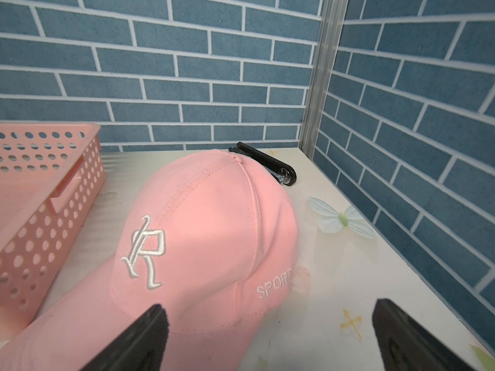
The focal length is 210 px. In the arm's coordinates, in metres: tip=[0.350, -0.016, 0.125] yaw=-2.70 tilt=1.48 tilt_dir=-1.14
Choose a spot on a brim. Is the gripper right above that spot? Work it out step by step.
Brim: at (83, 322)
Where the gripper would land: below the picture
Error right in the picture ≈ -0.145 m
Error up in the picture ≈ 0.043 m
Picture right, in the arm's axes = (cos(yaw), sin(yaw)) = (cos(-2.70), sin(-2.70)) = (-0.904, -0.427)
Picture up, in the arm's axes = (-sin(yaw), cos(yaw)) = (0.427, -0.904)
Move = error right × picture right + error up × picture up = -0.145 × (-0.904, -0.427) + 0.043 × (0.427, -0.904) = (0.149, 0.023) m
Goal = tip + move = (0.350, -0.016) + (0.149, 0.023) = (0.499, 0.007) m
Length of the move = √(0.149² + 0.023²) = 0.151 m
Lined up (within 0.02 m)? 0.151 ≥ 0.02, so no
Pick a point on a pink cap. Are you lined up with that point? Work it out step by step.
Pink cap: at (204, 258)
Where the gripper would land: below the picture
Error right in the picture ≈ -0.043 m
Error up in the picture ≈ 0.054 m
Picture right, in the arm's axes = (cos(yaw), sin(yaw)) = (cos(-2.70), sin(-2.70)) = (-0.904, -0.427)
Picture up, in the arm's axes = (-sin(yaw), cos(yaw)) = (0.427, -0.904)
Move = error right × picture right + error up × picture up = -0.043 × (-0.904, -0.427) + 0.054 × (0.427, -0.904) = (0.062, -0.030) m
Goal = tip + move = (0.350, -0.016) + (0.062, -0.030) = (0.412, -0.046) m
Length of the move = √(0.062² + (-0.030)²) = 0.069 m
Lined up (within 0.02 m)? 0.069 ≥ 0.02, so no
